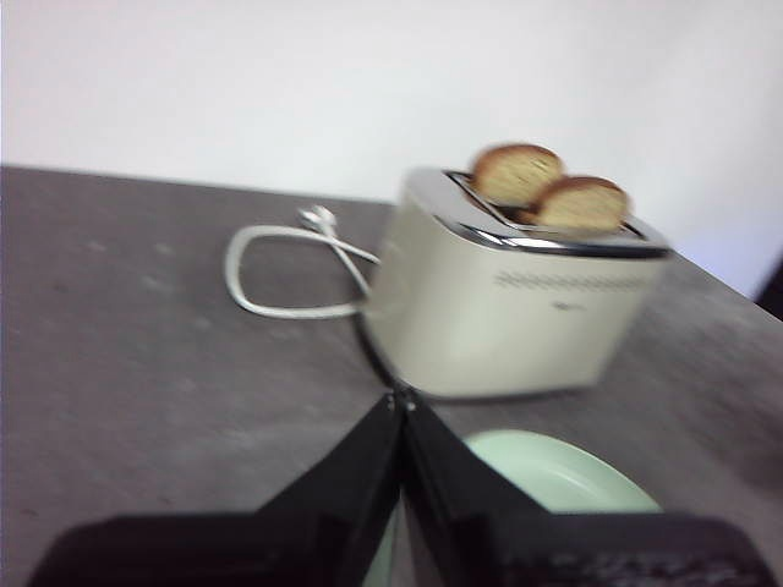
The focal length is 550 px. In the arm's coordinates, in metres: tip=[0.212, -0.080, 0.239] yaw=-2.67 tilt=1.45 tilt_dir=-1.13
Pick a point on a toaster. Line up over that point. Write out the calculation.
Toaster: at (514, 306)
Spot straight below the gripper: below the picture
Offset right in the picture ≈ 0.123 m
Offset up in the picture ≈ 0.289 m
Picture right, in the arm's axes = (cos(yaw), sin(yaw)) = (cos(-2.67), sin(-2.67)) = (-0.891, -0.454)
Picture up, in the arm's axes = (-sin(yaw), cos(yaw)) = (0.454, -0.891)
Move = offset right * picture right + offset up * picture up = 0.123 * (-0.891, -0.454) + 0.289 * (0.454, -0.891) = (0.022, -0.313) m
Goal = tip + move = (0.212, -0.080) + (0.022, -0.313) = (0.234, -0.393) m
Length of the move = sqrt(0.022^2 + (-0.313)^2) = 0.314 m
Lined up before moving (within 0.02 m)? 0.314 >= 0.02, so no
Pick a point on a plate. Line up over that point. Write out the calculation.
Plate: at (568, 475)
Spot straight below the gripper: below the picture
Offset right in the picture ≈ 0.202 m
Offset up in the picture ≈ 0.235 m
Picture right, in the arm's axes = (cos(yaw), sin(yaw)) = (cos(-2.67), sin(-2.67)) = (-0.891, -0.454)
Picture up, in the arm's axes = (-sin(yaw), cos(yaw)) = (0.454, -0.891)
Move = offset right * picture right + offset up * picture up = 0.202 * (-0.891, -0.454) + 0.235 * (0.454, -0.891) = (-0.073, -0.301) m
Goal = tip + move = (0.212, -0.080) + (-0.073, -0.301) = (0.139, -0.381) m
Length of the move = sqrt((-0.073)^2 + (-0.301)^2) = 0.310 m
Lined up before moving (within 0.02 m)? 0.310 >= 0.02, so no
